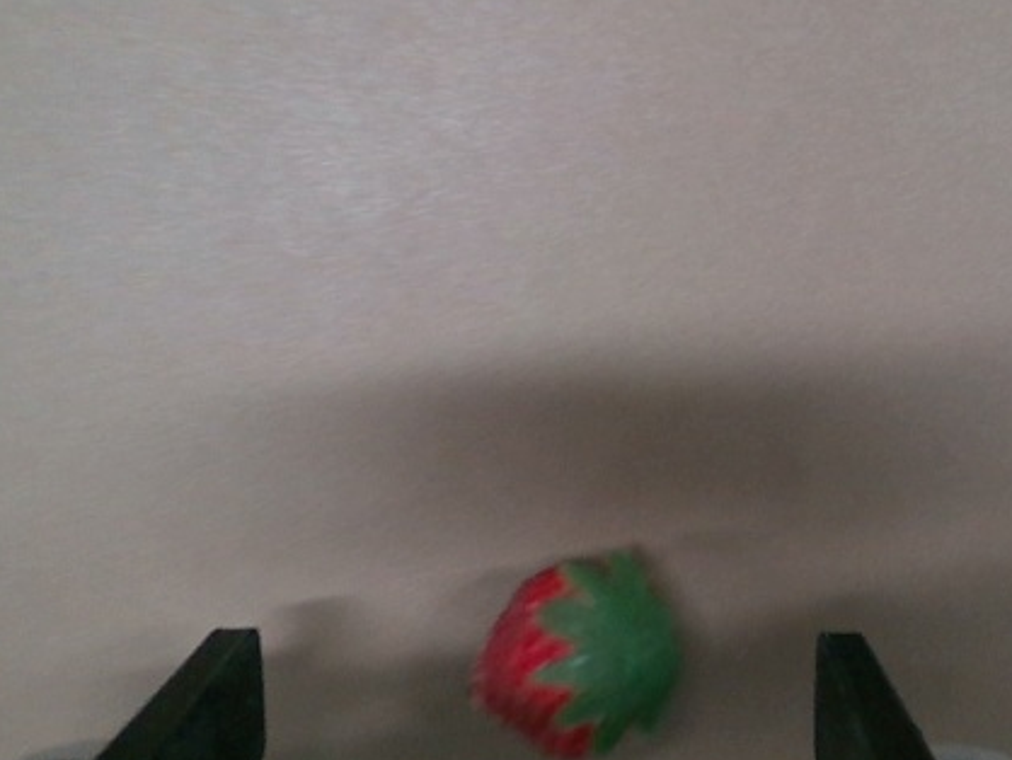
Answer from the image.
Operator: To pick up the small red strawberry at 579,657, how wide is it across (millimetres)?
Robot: 31 mm
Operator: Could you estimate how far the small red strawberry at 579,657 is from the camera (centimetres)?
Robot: 15.1 cm
